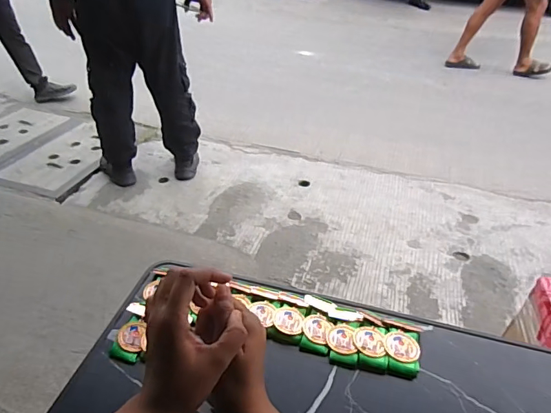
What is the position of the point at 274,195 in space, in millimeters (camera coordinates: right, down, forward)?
(-11, -50, 2093)

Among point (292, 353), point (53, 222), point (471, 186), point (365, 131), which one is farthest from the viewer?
point (365, 131)

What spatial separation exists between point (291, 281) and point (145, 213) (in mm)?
721

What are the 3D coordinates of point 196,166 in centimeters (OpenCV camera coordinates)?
(-39.9, -20.1, 218.7)

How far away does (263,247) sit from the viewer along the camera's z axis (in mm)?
1782

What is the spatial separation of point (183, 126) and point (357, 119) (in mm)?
1211

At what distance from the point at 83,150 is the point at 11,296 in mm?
1066

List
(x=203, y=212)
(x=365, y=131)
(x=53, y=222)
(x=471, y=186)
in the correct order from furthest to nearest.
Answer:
(x=365, y=131) > (x=471, y=186) > (x=203, y=212) > (x=53, y=222)

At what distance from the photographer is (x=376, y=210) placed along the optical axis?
2.065 meters

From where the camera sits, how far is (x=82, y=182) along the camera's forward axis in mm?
2106

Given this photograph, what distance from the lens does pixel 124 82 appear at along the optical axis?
1.827 meters

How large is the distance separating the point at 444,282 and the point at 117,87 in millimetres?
1514

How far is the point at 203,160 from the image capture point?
2.288 m

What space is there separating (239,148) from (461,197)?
113.9cm

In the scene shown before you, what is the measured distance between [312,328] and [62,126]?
2.388m

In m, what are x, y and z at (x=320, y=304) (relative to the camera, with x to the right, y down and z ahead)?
(0.052, 0.117, 0.538)

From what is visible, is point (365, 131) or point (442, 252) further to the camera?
point (365, 131)

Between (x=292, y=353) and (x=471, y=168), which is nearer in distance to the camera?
(x=292, y=353)

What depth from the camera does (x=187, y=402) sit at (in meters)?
0.369

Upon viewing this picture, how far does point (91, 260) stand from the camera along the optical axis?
1.530m

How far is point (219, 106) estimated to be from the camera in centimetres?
273.4

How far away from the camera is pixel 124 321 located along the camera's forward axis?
51.0 cm

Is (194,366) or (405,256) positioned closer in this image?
(194,366)
